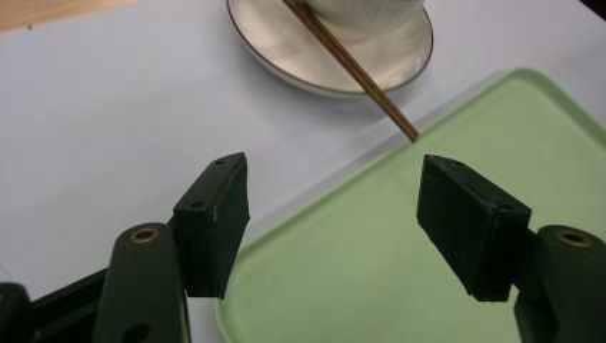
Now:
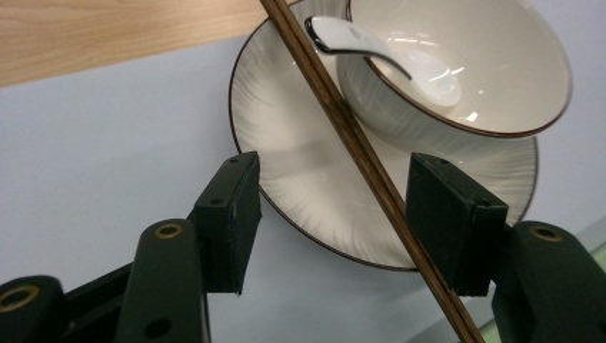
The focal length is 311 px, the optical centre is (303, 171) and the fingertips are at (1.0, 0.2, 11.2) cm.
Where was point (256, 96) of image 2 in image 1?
[242, 13]
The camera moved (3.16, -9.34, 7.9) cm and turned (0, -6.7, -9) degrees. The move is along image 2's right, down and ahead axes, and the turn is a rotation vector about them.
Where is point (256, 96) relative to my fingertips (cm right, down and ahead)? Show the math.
Match in image 1: (242, 13)
Lens distortion: small
With the camera's turn undone = (242, 13) rotated by (0, 6.7, 9) degrees = (304, 10)
Shift in y = 10 − 96 = -86 px
Pixels from centre = 10 − 171 = -161 px
Depth = (focal length × move down − pixels from centre × move ahead) ÷ shift = (311 × (-9.34) − (-161) × 7.9) ÷ (-86) = (-2904.74 − (-1271.9)) ÷ (-86) = -1632.84 ÷ (-86) = 19.0 cm
Right of the camera = (x − centre x) × depth ÷ focal length = (256 − 303) × 19.0 ÷ 311 = -2.9 cm
Down from the camera = (y − centre y) × depth ÷ focal length = (96 − 171) × 19.0 ÷ 311 = -4.6 cm
Offset = (right, down, depth) − fingertips = (-2.9, -4.6, 19.0) − (1.0, 0.2, 11.2) = (-3.9, -4.8, 7.8) cm
Between the fingers? no
